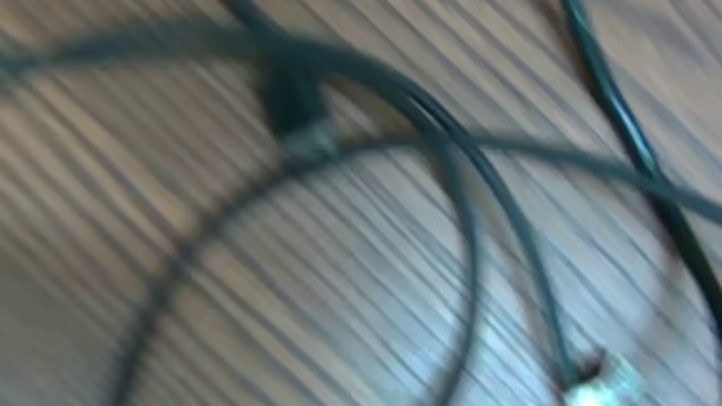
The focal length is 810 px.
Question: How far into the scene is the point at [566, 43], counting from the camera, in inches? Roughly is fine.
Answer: Approx. 9 in.

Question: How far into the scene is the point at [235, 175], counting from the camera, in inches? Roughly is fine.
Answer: Approx. 8 in.

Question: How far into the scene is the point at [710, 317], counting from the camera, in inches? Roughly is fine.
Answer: Approx. 9 in.

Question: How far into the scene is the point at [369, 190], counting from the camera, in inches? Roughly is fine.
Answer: Approx. 9 in.

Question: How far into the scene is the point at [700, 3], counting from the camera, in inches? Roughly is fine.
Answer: Approx. 9 in.

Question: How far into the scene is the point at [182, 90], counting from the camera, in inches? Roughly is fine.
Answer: Approx. 8 in.

